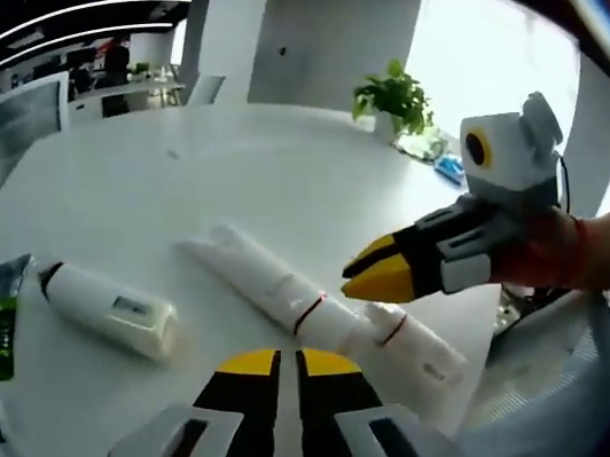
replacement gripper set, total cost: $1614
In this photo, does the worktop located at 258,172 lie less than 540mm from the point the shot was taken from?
yep

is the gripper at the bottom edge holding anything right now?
no, there's nothing between its yellow-tipped fingers.

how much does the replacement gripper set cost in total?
$1614

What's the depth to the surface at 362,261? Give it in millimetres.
about 178mm

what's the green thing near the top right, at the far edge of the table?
a potted plant

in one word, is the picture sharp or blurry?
blurry

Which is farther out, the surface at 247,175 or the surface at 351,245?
the surface at 247,175

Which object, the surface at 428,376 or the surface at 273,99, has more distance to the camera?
the surface at 273,99

